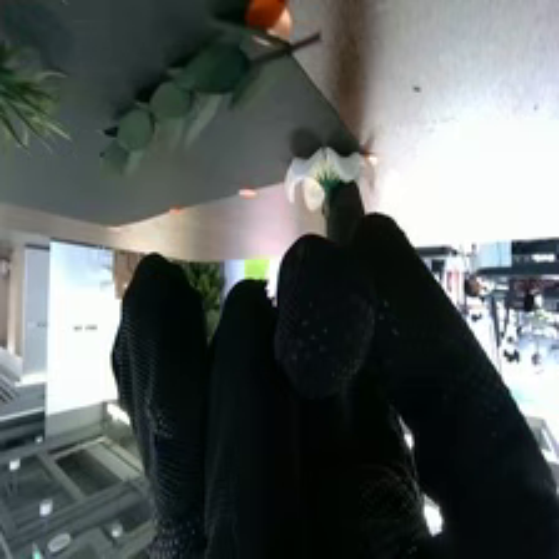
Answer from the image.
estimated depth of the leafy green sprig located at 175,106	98 mm
depth at the spot at pixel 28,61	93 mm
distance from camera to the white flower located at 320,170	134 mm
farther item, the spot at pixel 195,145 vs the spot at pixel 320,101	the spot at pixel 195,145
the leafy green sprig located at 175,106–the white flower located at 320,170 distance	66 mm
Euclidean the spot at pixel 28,61–the spot at pixel 270,28	82 mm
viewer distance to the spot at pixel 190,255	491 mm
